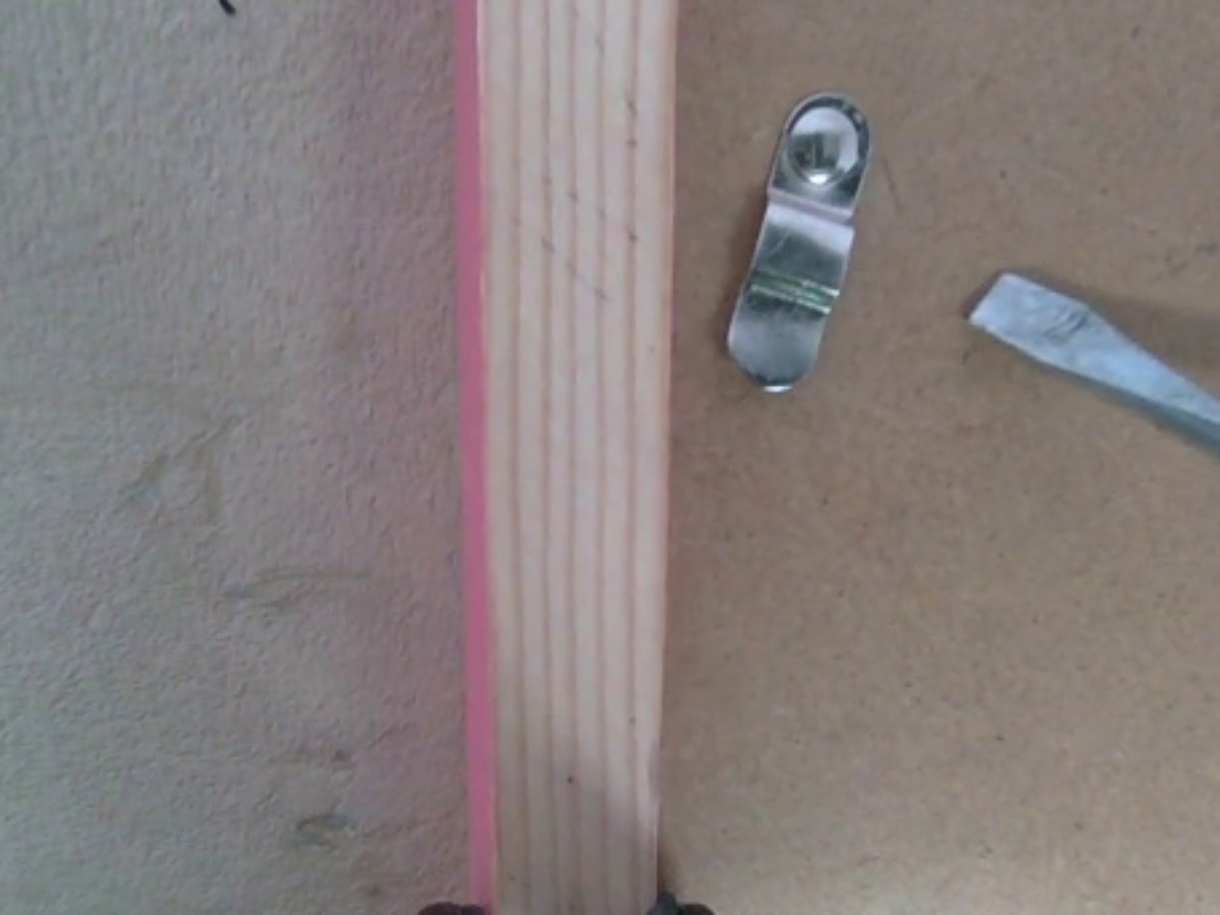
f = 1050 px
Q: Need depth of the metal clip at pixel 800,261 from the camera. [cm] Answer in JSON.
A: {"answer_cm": 8.6}
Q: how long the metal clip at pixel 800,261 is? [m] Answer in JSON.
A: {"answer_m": 0.024}
